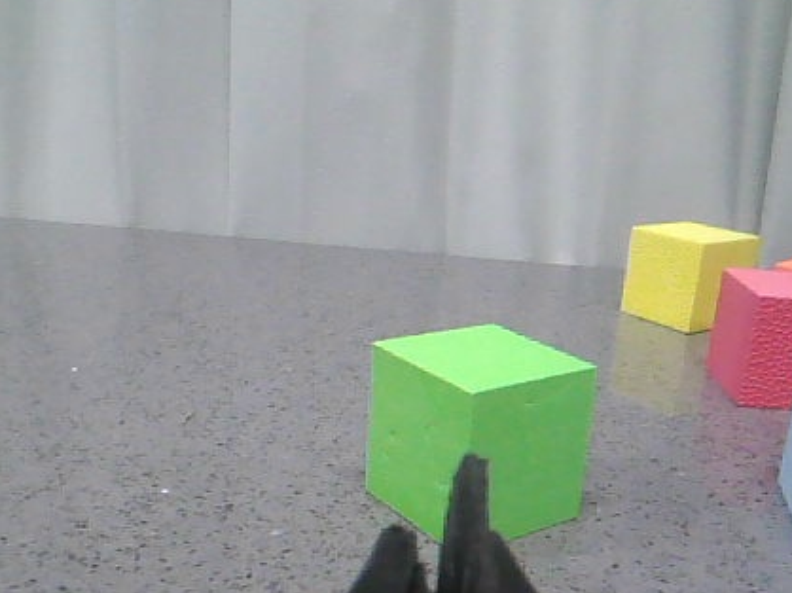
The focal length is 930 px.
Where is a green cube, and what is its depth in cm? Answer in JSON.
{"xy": [482, 429], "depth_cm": 30.8}
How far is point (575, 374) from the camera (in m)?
0.329
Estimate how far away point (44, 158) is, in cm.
77.1
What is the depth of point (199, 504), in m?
0.344
